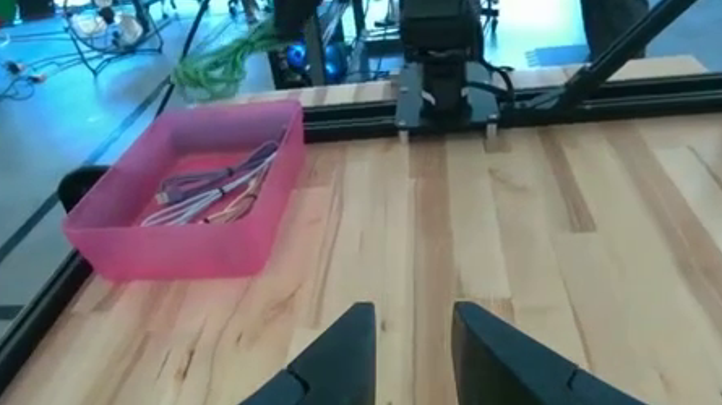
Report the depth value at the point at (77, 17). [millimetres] 4393 mm.
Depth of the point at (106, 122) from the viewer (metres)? 3.193 m.
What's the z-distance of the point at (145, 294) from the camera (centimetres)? 49.1 cm.
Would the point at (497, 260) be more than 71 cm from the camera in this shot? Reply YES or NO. NO.
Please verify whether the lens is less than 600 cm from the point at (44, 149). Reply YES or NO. YES.
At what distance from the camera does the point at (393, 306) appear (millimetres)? 431 mm.
